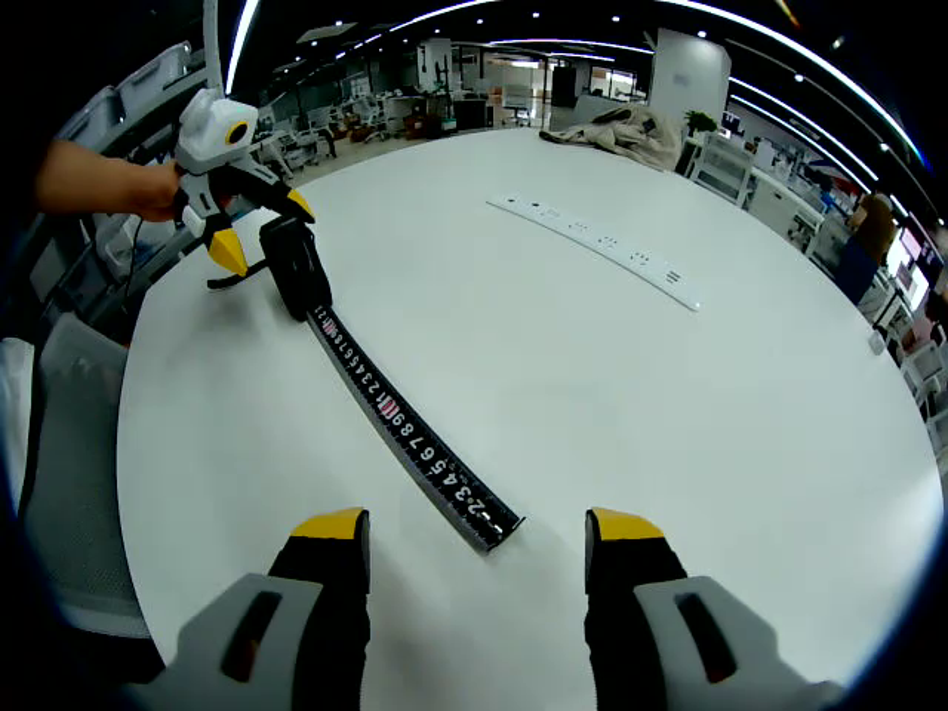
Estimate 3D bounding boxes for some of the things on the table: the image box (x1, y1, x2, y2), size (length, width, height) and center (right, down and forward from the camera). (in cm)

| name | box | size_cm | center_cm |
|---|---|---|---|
| black tape measure | [308, 305, 523, 553] | [22.5, 2.6, 1.7] | [-5.9, 2.8, 19.2] |

